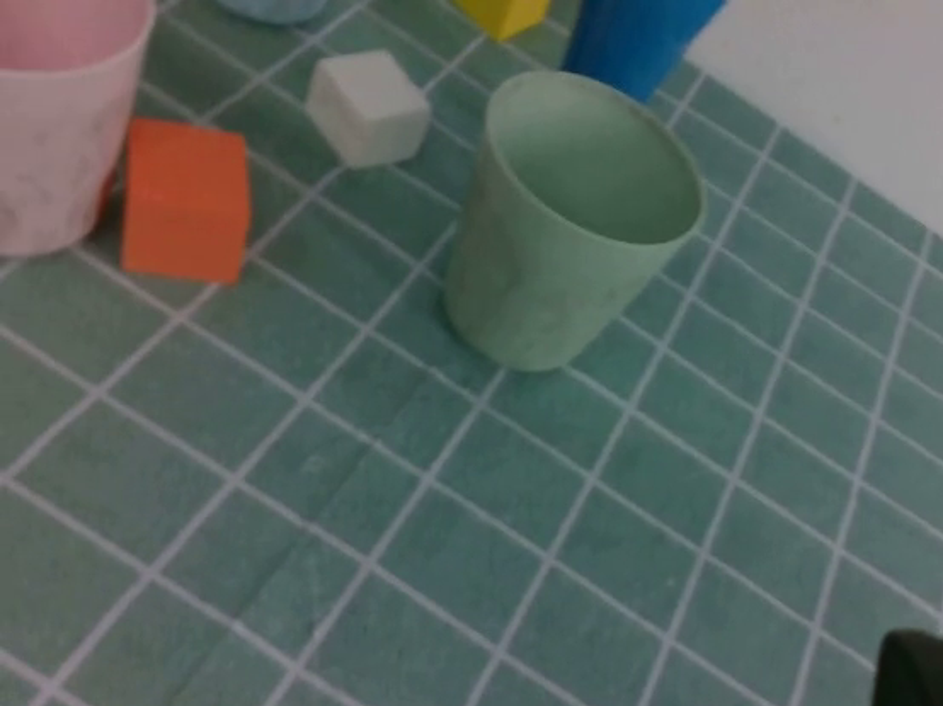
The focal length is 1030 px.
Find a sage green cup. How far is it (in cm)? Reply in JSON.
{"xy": [571, 230], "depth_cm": 31.9}
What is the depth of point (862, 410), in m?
0.468
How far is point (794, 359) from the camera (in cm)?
46.9
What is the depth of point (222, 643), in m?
0.294
